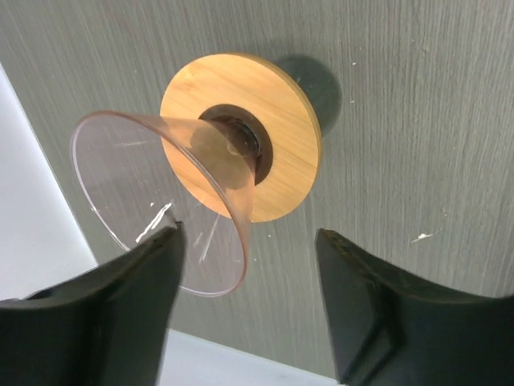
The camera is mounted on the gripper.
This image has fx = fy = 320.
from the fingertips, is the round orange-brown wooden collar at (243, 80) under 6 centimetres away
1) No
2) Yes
1) No
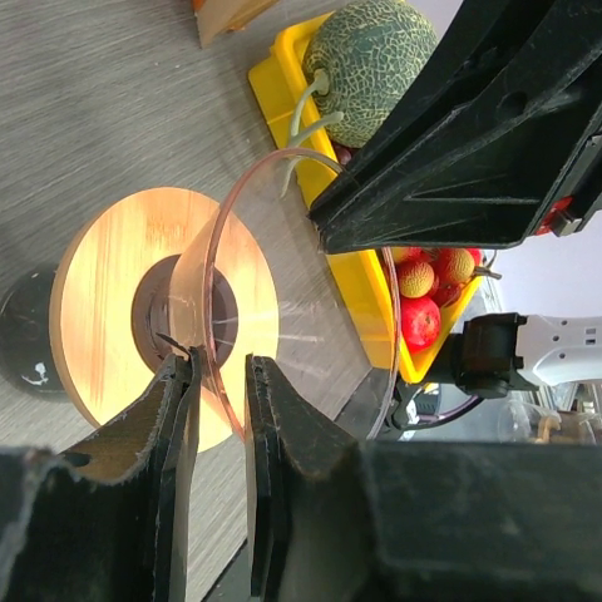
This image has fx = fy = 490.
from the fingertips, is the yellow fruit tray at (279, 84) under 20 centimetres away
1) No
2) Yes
1) No
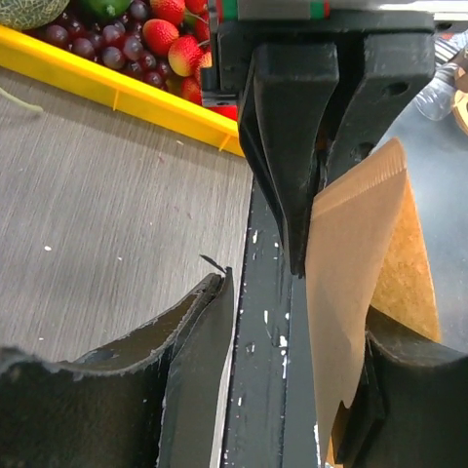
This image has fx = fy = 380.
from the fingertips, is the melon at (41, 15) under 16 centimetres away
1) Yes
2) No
2) No
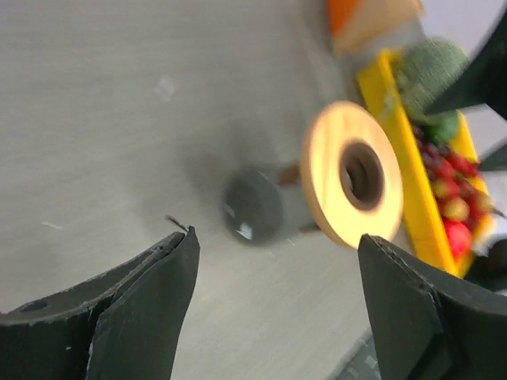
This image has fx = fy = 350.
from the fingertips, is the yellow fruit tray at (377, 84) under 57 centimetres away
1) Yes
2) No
1) Yes
